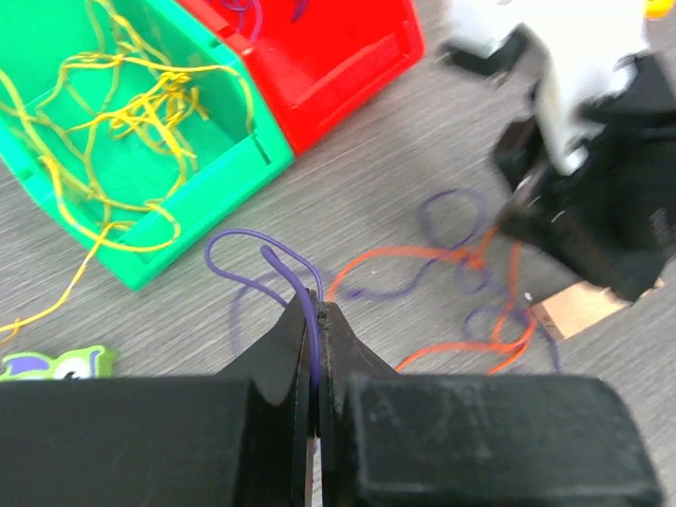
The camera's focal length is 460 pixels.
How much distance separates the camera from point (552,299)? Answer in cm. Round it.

27

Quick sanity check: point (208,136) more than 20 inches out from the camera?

No

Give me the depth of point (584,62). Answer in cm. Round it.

14

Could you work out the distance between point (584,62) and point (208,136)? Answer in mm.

233

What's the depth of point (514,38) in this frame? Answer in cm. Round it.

14

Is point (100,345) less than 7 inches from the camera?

No

